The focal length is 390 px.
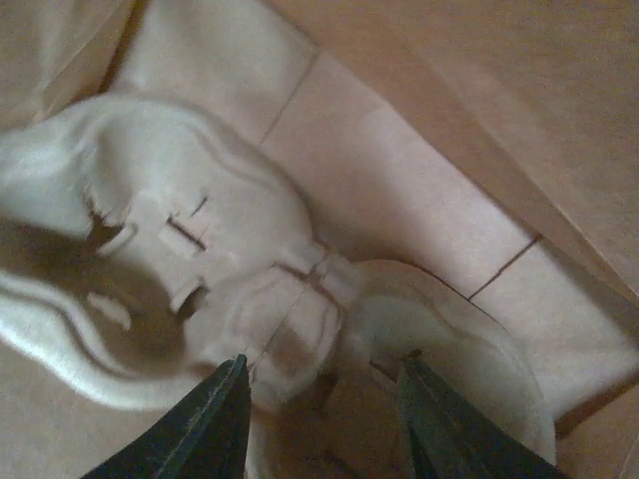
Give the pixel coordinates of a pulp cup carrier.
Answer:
(191, 249)

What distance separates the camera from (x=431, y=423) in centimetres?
7.7

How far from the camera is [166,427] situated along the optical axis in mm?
63

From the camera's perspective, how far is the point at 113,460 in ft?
0.180

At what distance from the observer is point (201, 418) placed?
68 mm

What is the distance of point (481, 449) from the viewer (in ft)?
0.187

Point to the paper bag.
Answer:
[470, 130]

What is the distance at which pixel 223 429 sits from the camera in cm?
8.0
